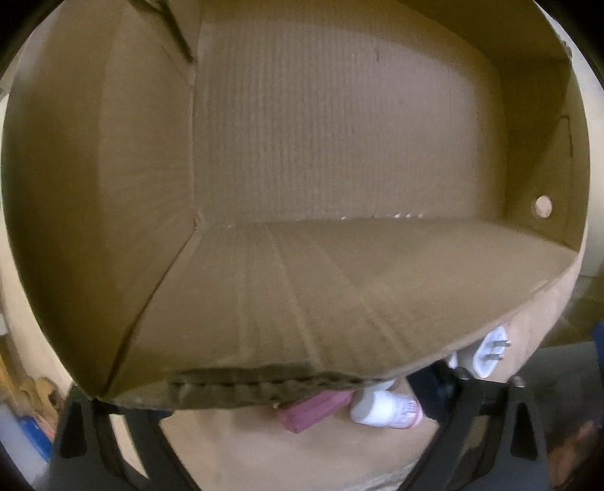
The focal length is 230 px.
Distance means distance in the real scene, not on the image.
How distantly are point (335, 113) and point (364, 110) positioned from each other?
1.9cm

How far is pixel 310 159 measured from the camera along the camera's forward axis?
0.118 m

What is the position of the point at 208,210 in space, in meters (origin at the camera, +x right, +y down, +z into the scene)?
(-0.048, -0.025, 0.115)

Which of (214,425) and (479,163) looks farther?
(479,163)

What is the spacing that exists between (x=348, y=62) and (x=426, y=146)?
7.6cm

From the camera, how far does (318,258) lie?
88 mm

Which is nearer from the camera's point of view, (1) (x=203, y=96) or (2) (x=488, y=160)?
(1) (x=203, y=96)

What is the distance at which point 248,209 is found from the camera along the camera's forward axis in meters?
0.120

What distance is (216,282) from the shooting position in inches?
2.81

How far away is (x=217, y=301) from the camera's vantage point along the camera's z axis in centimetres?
6.3

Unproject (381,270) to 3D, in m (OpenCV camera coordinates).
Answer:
(0.029, 0.005, 0.080)

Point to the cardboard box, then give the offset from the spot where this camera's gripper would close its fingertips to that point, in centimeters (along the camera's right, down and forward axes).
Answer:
(340, 287), offset (1.3, -2.5, -6.0)

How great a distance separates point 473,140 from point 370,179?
0.116 m

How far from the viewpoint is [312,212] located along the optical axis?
5.05 inches

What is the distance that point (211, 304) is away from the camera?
61 mm

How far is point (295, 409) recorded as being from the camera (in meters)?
0.111

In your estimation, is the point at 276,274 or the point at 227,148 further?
the point at 227,148
